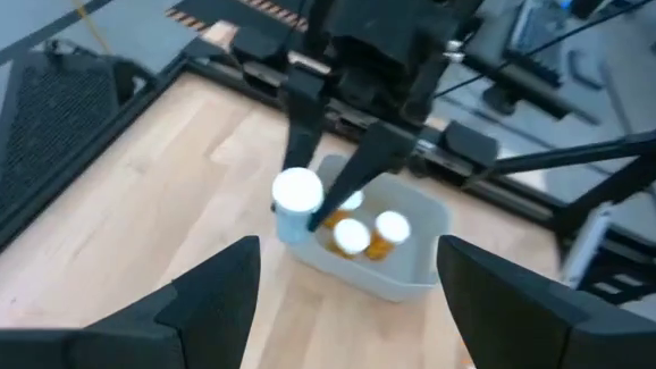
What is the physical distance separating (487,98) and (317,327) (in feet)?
8.60

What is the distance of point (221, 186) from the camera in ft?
1.68

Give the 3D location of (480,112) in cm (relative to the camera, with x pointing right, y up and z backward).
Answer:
(105.2, 49.3, -256.3)

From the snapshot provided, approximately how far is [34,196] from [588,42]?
1.39 meters

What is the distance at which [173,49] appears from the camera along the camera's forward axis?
1915 millimetres

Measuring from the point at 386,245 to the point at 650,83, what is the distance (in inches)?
177.21

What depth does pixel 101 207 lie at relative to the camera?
17.32 inches

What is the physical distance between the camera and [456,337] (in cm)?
48.7

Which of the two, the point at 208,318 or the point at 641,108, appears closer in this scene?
the point at 208,318

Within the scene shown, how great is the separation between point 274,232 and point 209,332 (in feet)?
1.41

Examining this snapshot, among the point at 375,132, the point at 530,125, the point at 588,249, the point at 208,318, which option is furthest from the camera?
the point at 530,125

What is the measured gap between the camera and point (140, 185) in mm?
473

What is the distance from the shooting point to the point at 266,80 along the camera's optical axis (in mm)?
260

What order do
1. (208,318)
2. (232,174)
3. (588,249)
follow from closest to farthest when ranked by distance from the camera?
(208,318), (232,174), (588,249)

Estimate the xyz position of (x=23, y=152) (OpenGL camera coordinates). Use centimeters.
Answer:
(-62.4, 6.5, -72.7)

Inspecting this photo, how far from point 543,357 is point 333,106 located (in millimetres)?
201

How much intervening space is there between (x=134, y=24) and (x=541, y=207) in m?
2.12

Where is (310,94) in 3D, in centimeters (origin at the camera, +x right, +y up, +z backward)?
(-1.1, 5.5, -22.8)

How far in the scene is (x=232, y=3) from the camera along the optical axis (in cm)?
231.6

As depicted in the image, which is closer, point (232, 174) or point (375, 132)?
point (375, 132)

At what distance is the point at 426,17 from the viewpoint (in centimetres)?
18.1

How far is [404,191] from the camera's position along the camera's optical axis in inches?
20.26

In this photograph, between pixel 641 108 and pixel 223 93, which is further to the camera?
pixel 641 108
